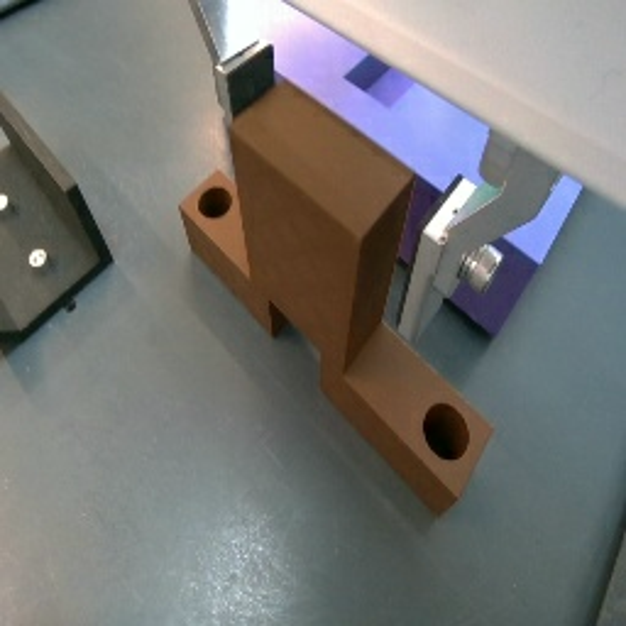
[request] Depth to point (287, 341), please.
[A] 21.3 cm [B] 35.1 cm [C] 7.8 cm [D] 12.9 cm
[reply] [A]
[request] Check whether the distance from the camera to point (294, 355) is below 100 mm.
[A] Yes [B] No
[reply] [B]
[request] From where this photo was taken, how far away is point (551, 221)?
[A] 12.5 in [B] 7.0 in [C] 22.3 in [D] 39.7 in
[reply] [B]
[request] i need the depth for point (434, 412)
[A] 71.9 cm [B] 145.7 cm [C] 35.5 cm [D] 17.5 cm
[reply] [D]
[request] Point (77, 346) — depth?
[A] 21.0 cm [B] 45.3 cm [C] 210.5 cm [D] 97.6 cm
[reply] [A]
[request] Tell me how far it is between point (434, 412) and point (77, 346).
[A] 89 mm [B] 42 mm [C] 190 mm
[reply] [C]
